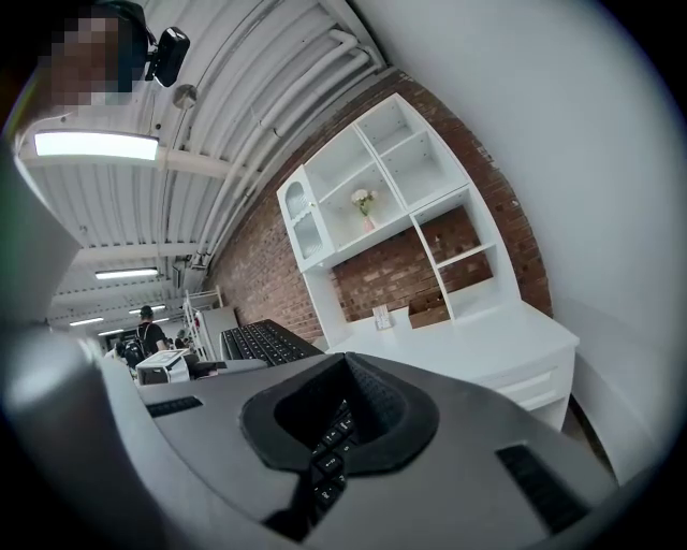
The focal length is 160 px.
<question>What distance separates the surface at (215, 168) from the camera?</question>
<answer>128.3 cm</answer>
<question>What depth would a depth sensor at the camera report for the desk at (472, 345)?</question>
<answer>41.3 cm</answer>
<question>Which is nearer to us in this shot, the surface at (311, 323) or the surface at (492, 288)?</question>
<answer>The surface at (492, 288)</answer>
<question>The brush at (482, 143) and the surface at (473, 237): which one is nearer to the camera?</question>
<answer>This photo doesn't show any brush.</answer>
